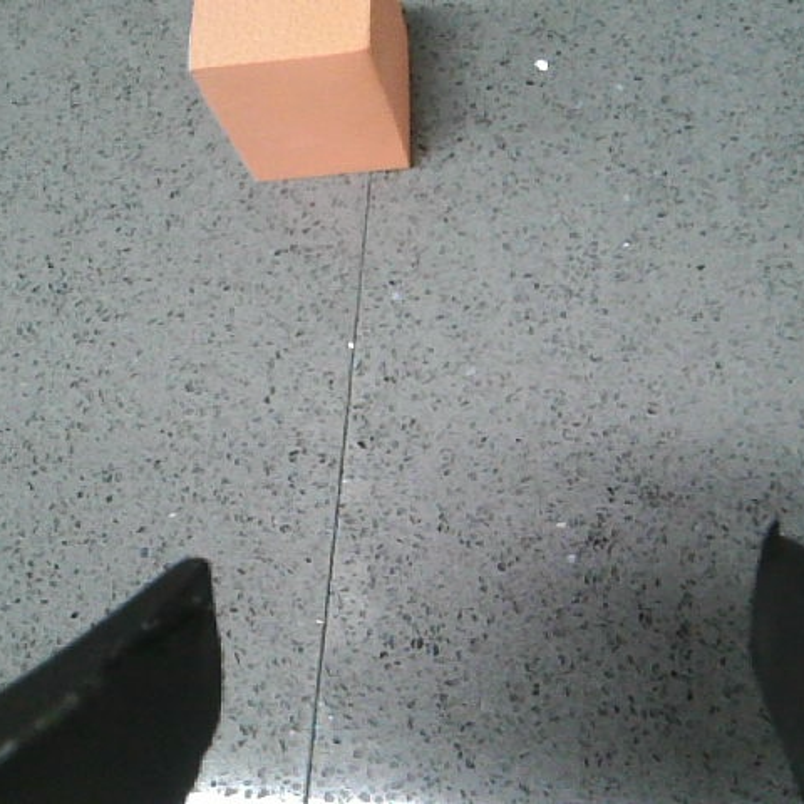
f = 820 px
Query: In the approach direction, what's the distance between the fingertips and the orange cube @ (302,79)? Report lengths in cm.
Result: 18.4 cm from the fingertips.
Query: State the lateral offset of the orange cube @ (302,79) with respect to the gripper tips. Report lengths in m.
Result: Probably 0.058 m left.
